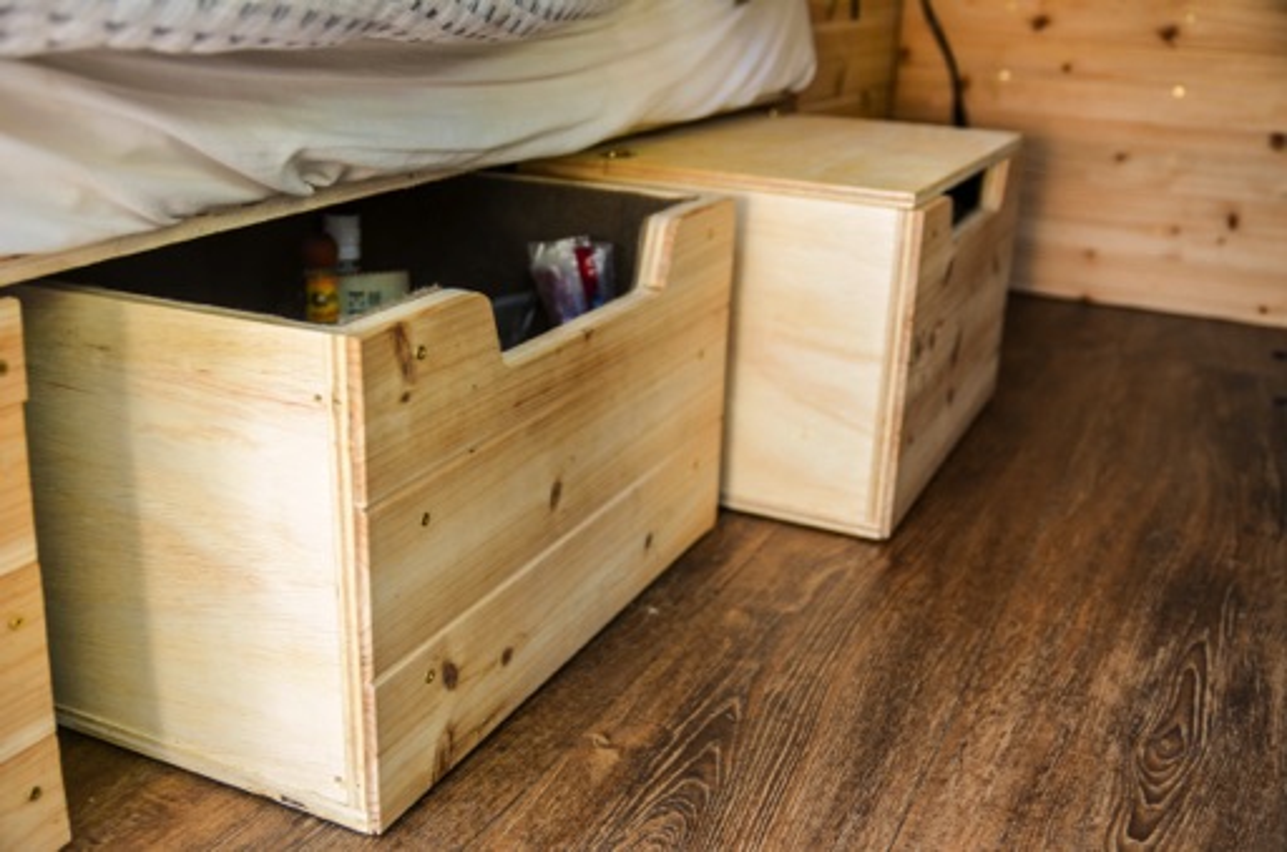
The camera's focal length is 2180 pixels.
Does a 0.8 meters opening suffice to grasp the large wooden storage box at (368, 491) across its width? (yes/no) yes
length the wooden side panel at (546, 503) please 0.52 meters
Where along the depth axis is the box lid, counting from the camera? 2.01 meters
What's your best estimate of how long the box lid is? 0.44 meters
